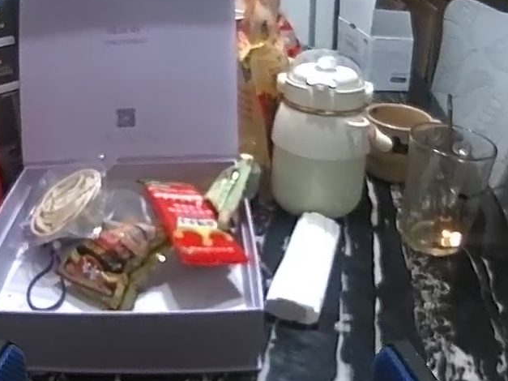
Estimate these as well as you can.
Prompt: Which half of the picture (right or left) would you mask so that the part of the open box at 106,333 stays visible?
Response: right

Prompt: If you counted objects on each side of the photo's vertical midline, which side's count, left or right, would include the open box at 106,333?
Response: left

